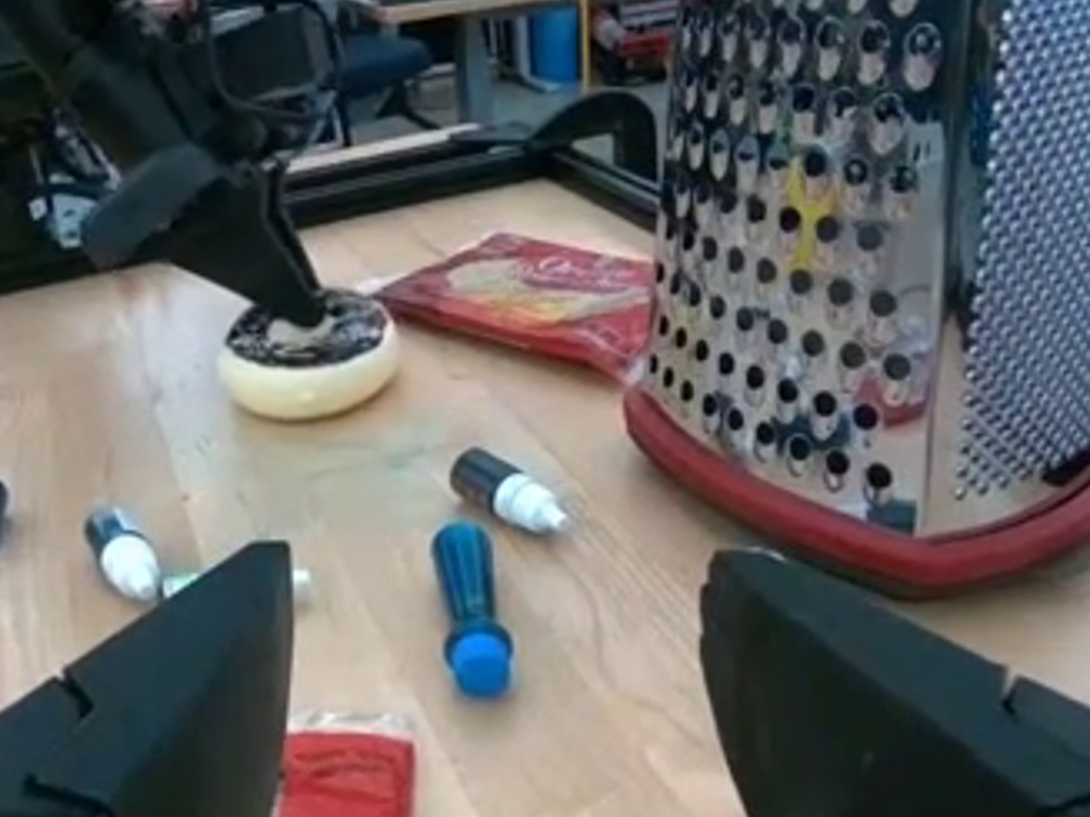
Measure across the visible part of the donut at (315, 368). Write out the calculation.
Real size: about 8.1 cm
Opposite edges: (221, 377), (396, 337)
Size in pixels = sqrt((396 - 221)^2 + (377 - 337)^2) = 180 px
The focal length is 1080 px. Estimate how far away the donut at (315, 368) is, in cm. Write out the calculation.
Distance = focal length * real size / size in pixels = 1080 * 8.1 / 180 = 48.6 cm
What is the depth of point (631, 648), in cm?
31.9
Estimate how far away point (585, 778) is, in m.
0.277
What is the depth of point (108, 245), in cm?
42.1
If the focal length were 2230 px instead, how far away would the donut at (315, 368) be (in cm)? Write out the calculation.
Distance = focal length * real size / size in pixels = 2230 * 8.1 / 180 = 100.3 cm
